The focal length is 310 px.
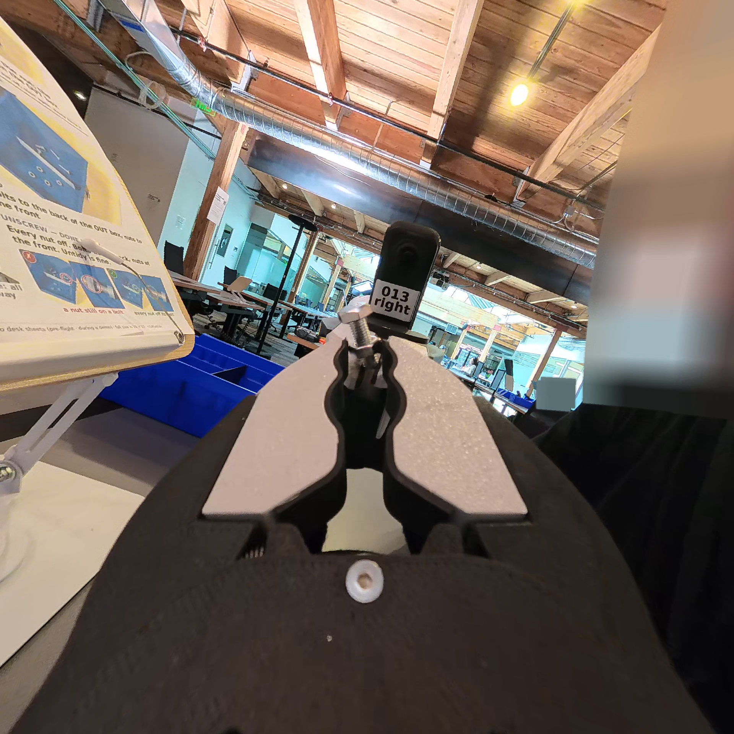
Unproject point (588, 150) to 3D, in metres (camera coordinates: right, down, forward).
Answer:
(2.140, -2.092, 2.975)

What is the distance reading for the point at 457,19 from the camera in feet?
6.704

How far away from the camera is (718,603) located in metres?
0.221

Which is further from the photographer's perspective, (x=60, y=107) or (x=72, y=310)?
(x=60, y=107)

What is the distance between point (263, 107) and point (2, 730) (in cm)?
475.0

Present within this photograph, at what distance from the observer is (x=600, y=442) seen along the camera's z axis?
359 millimetres

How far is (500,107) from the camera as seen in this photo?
2.956 metres

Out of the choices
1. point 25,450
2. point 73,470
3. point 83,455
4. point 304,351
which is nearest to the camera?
point 25,450

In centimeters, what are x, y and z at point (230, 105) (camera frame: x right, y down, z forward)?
(-155.0, -297.5, 350.1)

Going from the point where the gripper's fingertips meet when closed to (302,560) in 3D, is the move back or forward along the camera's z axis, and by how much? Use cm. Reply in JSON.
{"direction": "back", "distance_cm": 9.1}

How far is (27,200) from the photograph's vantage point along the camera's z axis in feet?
0.665

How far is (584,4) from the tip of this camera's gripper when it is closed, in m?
3.340

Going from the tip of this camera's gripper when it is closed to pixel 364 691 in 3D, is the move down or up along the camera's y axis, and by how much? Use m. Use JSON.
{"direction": "down", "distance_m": 0.051}

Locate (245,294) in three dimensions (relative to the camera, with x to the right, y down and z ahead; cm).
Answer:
(-167.2, -100.0, 422.8)

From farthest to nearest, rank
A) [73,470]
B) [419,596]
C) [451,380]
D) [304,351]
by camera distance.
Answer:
[304,351], [73,470], [451,380], [419,596]

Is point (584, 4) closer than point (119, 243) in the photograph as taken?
No

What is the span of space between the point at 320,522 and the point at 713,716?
0.326 meters

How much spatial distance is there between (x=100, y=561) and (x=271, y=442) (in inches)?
10.93

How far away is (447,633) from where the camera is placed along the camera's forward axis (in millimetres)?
44

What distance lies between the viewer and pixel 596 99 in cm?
250.5

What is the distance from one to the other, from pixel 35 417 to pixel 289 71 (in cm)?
471.6

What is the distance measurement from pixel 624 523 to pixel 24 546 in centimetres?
50.3

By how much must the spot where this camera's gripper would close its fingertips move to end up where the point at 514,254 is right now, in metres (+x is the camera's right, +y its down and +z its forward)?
(1.968, -1.489, 3.959)

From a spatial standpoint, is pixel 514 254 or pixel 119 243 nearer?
pixel 119 243

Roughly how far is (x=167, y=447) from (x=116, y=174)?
317 millimetres

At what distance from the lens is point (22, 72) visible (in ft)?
0.819

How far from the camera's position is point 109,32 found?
11.693 ft
